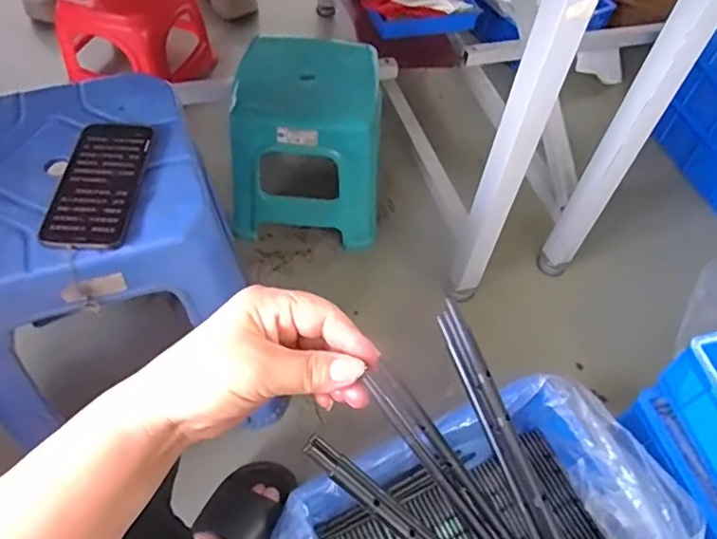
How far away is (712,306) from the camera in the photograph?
921 millimetres

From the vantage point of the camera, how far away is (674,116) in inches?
51.17

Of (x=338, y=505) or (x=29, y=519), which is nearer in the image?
(x=29, y=519)

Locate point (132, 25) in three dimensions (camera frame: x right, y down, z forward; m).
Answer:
(-0.461, -0.498, 1.156)

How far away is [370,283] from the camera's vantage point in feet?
3.37

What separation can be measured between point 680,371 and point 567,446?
200 mm

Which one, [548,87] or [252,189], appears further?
[252,189]

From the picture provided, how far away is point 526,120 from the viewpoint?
0.70 m

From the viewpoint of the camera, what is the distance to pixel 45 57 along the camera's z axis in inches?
57.14

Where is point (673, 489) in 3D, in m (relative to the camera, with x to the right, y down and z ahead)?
(0.392, 0.273, 0.704)

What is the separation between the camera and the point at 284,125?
88.7 cm

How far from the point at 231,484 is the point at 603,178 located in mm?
713

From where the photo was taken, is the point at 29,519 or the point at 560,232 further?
the point at 560,232

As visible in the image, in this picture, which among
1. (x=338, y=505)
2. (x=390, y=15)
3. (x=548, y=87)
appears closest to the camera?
(x=548, y=87)

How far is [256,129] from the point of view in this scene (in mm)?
906

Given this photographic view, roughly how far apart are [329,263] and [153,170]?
20.11 inches

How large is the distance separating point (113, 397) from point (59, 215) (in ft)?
1.01

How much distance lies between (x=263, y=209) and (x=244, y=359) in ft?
2.42

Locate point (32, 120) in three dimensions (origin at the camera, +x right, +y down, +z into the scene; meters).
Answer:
(-0.357, -0.163, 0.621)

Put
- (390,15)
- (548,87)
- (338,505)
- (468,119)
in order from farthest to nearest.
(468,119)
(390,15)
(338,505)
(548,87)

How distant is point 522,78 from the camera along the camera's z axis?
67.8 cm

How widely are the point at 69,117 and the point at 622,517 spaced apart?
0.82 meters

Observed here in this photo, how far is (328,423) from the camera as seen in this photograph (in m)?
0.88
